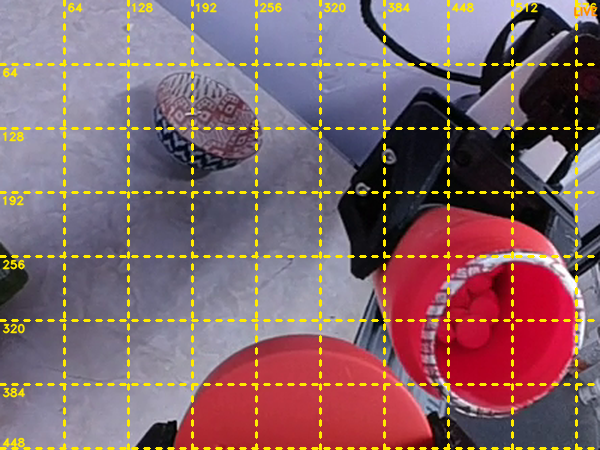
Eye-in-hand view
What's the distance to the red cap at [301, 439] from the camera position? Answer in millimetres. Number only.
81
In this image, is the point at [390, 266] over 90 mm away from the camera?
Yes
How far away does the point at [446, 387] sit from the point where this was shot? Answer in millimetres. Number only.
115
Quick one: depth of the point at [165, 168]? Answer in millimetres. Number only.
449
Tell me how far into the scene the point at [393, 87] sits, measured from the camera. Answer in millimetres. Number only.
680
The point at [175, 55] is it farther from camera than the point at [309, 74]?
No
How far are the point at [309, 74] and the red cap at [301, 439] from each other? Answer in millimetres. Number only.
688
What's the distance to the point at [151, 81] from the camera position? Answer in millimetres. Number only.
517
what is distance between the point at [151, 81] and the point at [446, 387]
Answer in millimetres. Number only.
499
